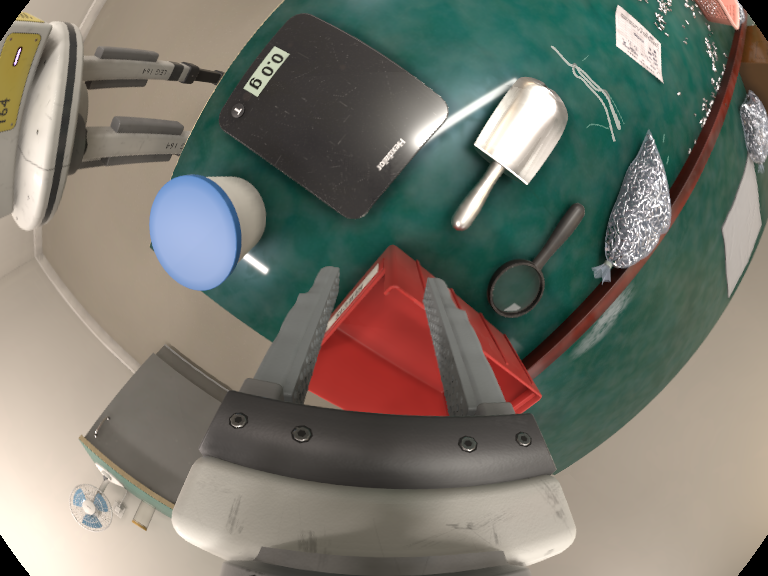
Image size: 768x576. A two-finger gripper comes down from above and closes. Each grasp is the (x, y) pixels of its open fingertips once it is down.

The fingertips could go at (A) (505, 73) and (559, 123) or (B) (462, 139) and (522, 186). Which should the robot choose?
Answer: B

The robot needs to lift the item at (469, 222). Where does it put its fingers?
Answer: [[464, 136], [520, 188]]

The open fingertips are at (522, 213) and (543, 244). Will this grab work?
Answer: No

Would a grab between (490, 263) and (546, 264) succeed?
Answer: Yes

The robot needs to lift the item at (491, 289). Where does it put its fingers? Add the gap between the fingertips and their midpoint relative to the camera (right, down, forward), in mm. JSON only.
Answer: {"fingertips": [[531, 247], [548, 275]], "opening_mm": 54, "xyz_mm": [209, -35, 326]}

